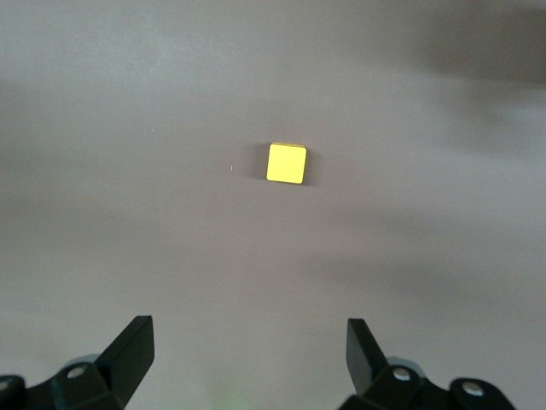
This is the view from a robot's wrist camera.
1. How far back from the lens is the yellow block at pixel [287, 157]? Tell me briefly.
About 455 mm.
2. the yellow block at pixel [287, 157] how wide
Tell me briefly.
Around 48 mm, I'd say.
